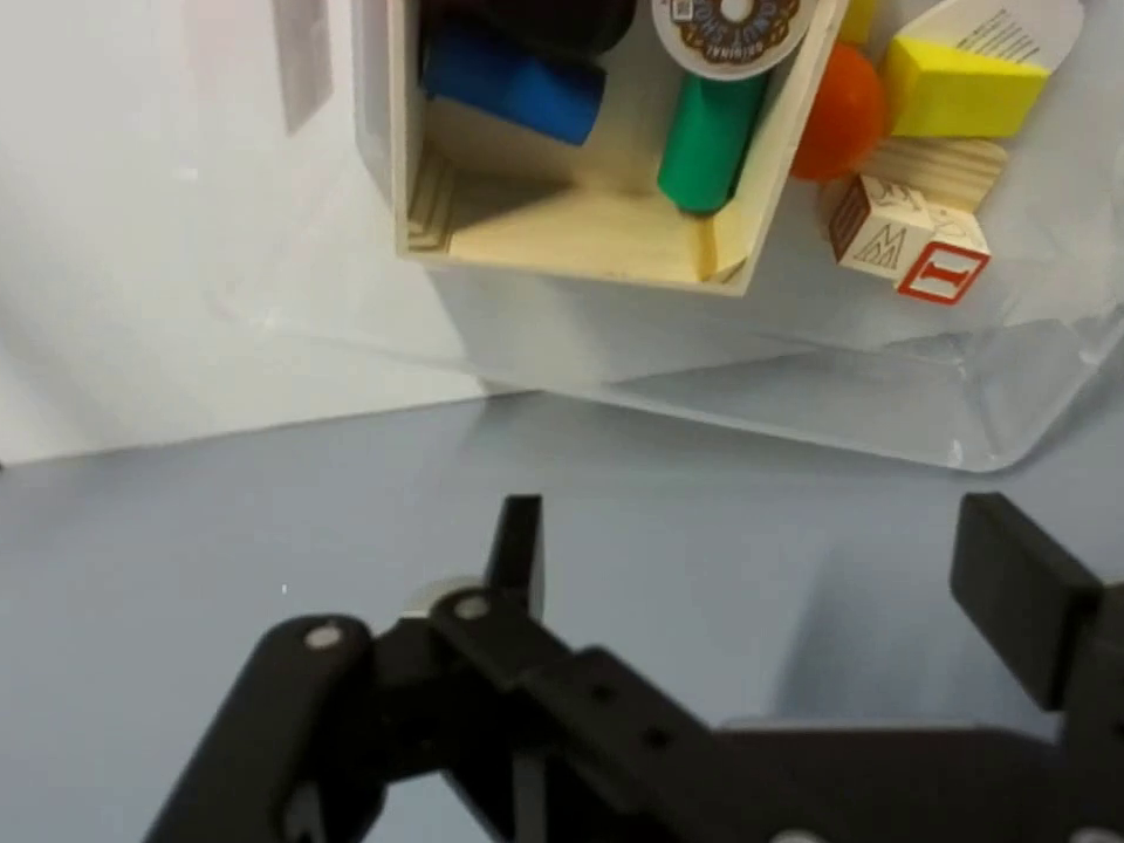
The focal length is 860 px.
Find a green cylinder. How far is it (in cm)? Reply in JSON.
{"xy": [718, 107], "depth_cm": 25.6}
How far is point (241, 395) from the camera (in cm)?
51.6
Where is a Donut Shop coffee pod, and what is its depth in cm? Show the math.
Pixel: (728, 36)
Endpoints: (662, 40), (800, 40)
Size in the image = 800 - 662 = 138 px
Actual size ≈ 3.6 cm
Depth = focal length × actual size / size in the image = 860 × 3.6 / 138 = 22.4 cm
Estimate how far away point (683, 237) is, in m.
0.283
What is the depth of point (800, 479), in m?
0.407
